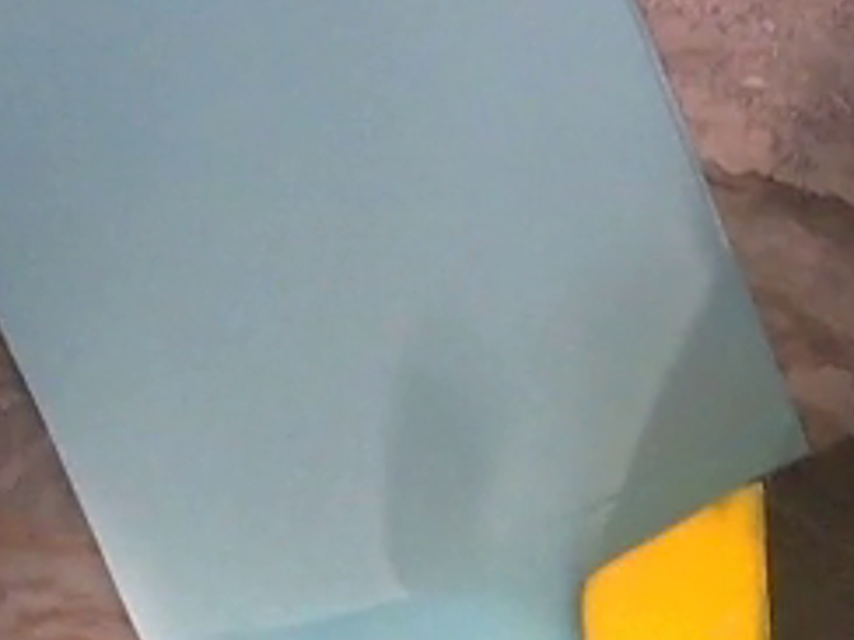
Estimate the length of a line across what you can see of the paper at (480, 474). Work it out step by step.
Actual size ≈ 9.6 cm
Edge pixels: (138, 627), (765, 347)
Size in pixels = √((765 − 138)² + (627 − 347)²) = 687 px
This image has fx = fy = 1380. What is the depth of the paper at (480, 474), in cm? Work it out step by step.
Distance from the camera = focal length × actual size / size in pixels = 1380 × 9.6 / 687 = 19.3 cm
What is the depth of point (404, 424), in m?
0.181
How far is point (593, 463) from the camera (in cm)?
19.2
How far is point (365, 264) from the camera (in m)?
0.180
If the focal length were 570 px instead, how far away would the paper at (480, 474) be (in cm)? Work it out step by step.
Distance from the camera = focal length × actual size / size in pixels = 570 × 9.6 / 687 = 8.0 cm
